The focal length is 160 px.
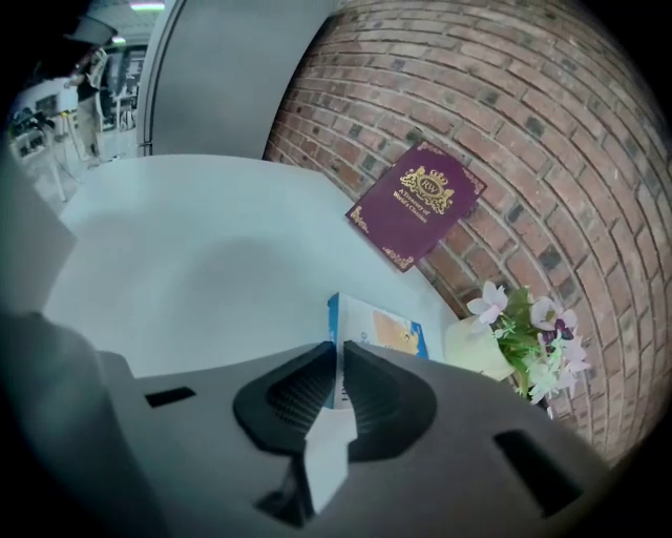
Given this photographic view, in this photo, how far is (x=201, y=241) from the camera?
14.6cm

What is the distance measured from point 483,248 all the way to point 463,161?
18.0 cm

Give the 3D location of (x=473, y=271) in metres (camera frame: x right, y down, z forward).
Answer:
(0.280, 0.018, 0.271)

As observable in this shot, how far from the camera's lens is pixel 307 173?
42.7cm

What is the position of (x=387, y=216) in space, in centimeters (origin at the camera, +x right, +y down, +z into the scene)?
(8.7, -8.1, 26.6)

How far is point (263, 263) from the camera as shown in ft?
0.555

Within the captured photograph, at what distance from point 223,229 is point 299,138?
59.1 centimetres

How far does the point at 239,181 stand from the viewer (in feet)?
0.824

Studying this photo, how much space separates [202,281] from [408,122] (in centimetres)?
48.1

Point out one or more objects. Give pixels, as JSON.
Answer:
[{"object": "box", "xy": [384, 326]}]

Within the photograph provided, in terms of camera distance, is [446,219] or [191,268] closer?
[191,268]

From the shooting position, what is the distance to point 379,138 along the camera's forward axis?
339 mm

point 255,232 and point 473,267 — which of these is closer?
point 255,232

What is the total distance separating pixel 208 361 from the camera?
8.9 centimetres

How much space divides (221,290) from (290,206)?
0.632 ft

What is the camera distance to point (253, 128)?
503 millimetres

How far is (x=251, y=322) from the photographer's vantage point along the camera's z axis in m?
0.125

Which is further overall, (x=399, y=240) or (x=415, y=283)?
(x=415, y=283)
